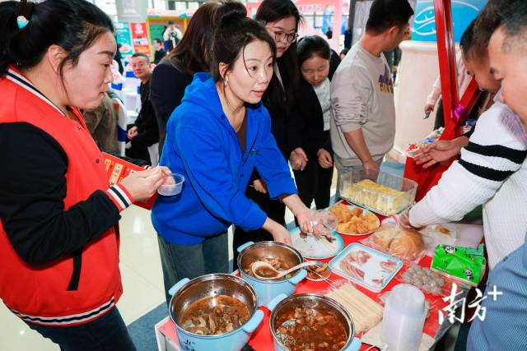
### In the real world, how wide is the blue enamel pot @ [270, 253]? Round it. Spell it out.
twenty-five centimetres

